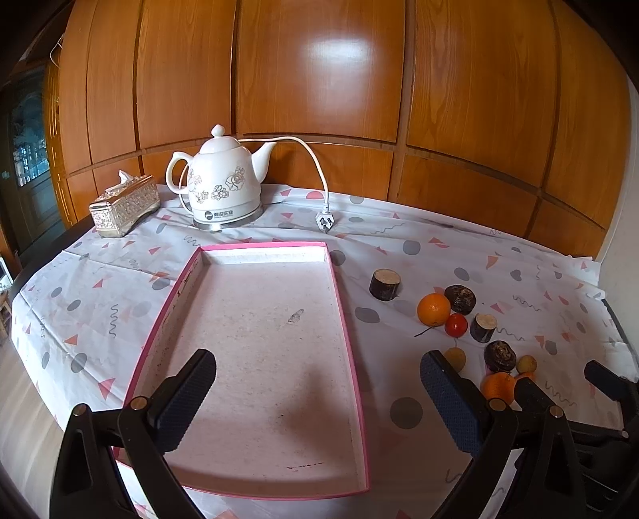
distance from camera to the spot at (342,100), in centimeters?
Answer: 40.4 centimeters
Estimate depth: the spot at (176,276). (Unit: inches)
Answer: 12.4 inches
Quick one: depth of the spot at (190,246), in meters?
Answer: 0.373 meters
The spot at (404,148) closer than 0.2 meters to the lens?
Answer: no
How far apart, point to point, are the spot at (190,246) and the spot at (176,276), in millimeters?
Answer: 77 millimeters
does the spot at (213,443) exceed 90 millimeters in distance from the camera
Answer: yes
